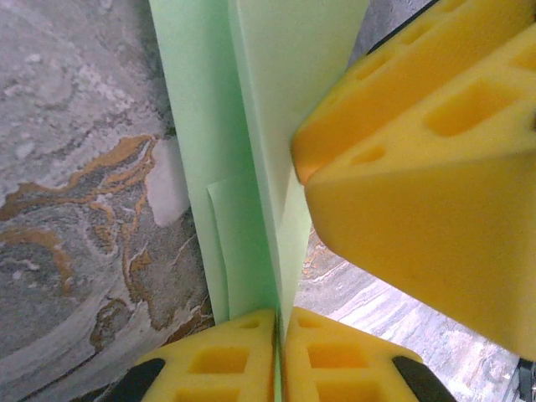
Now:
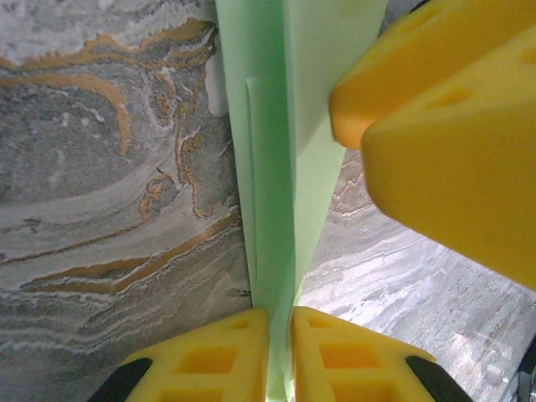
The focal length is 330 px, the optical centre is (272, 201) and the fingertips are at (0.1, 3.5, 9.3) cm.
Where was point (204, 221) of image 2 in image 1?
[165, 331]
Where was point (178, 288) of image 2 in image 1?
out of view
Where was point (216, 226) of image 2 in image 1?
[179, 332]
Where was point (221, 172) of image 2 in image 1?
[177, 279]
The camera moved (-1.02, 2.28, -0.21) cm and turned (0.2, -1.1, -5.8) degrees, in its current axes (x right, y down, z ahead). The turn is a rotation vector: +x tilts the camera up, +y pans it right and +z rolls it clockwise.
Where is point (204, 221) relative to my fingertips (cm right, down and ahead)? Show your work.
In image 1: (165, 331)
Lens distortion: small
With the camera's turn undone = (165, 331) rotated by (-0.2, 1.1, 5.8) degrees = (159, 320)
Parallax in y = 320 - 221 = 99 px
Pixels from centre = 320 - 201 = 119 px
Depth = (focal length * move down - pixels from centre * move ahead) / parallax = (330 * 2.28 - 119 * (-0.21)) / 99 = (752.4 - (-24.99)) / 99 = 777.39 / 99 = 7.9 cm
Right of the camera = (x - centre x) * depth / focal length = (204 - 272) * 7.9 / 330 = -1.6 cm
Down from the camera = (y - centre y) * depth / focal length = (221 - 201) * 7.9 / 330 = 0.5 cm
Offset = (right, down, depth) - fingertips = (-1.6, 0.5, 7.9) - (0.1, 3.5, 9.3) = (-1.7, -3.0, -1.4) cm
If I closed now, would that point be between the fingertips? no
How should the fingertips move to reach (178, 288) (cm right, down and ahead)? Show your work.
In image 1: out of view, so can't triangulate
Depth ≈ 7.6 cm
Right of the camera = (x - centre x) * depth / focal length = (178 - 272) * 7.6 / 330 = -2.2 cm
Down from the camera = (y - centre y) * depth / focal length = (288 - 201) * 7.6 / 330 = 2.0 cm
Offset = (right, down, depth) - fingertips = (-2.2, 2.0, 7.6) - (0.1, 3.5, 9.3) = (-2.3, -1.5, -1.7) cm
If I closed now, would that point be between the fingertips? no
